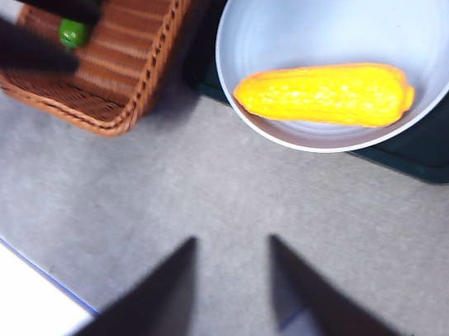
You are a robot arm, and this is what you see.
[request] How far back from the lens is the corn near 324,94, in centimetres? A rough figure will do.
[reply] 28
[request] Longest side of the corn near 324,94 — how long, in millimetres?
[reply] 139
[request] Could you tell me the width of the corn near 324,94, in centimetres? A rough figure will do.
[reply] 4
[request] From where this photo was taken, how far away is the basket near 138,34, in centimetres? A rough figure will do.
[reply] 39
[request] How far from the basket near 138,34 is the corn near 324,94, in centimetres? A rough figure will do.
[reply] 22
